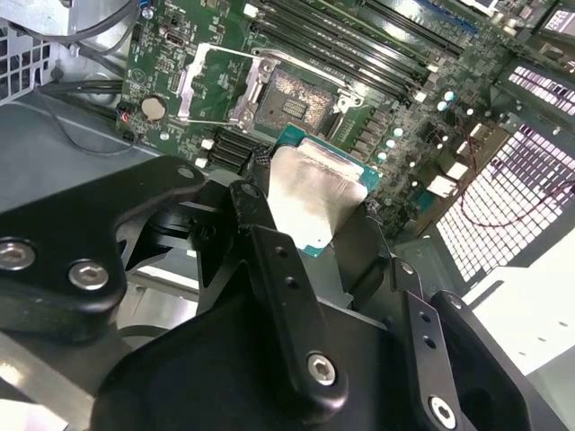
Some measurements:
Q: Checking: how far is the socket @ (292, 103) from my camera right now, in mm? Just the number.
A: 307
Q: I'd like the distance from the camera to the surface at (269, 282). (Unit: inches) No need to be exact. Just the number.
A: 3
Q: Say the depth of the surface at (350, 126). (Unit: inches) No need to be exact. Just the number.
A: 13
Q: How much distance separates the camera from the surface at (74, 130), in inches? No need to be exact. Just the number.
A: 12
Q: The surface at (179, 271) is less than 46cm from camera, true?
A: Yes.
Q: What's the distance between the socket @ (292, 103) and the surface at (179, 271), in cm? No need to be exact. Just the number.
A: 17
